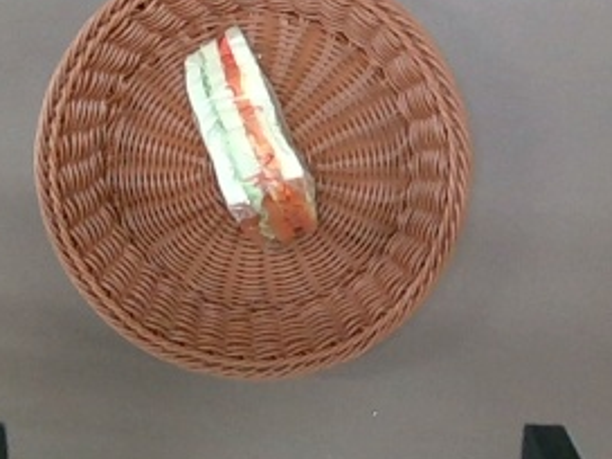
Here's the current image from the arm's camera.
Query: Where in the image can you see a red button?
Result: not in this picture
Query: Estimate, in the real 3D scene, the distance from pixel (102, 192) to pixel (507, 399).
Result: 0.343 m
Query: So how far away from us is the sandwich in this picture?
Result: 0.534 m
